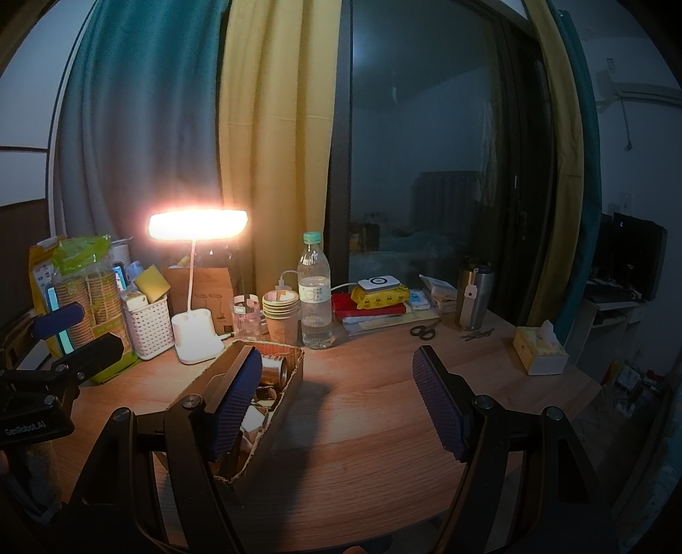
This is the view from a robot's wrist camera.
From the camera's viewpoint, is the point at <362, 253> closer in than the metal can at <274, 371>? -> No
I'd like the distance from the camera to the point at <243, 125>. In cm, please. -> ~50 centimetres
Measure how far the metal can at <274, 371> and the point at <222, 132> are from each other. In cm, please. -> ~49 centimetres
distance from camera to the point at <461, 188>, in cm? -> ~92 centimetres
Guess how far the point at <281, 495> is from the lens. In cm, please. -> ~22 centimetres
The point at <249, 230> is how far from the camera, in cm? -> ~62 centimetres
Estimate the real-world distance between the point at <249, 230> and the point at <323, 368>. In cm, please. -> ~38 centimetres
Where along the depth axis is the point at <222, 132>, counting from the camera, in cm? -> ~47 centimetres
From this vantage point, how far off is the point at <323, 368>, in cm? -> ~47 centimetres
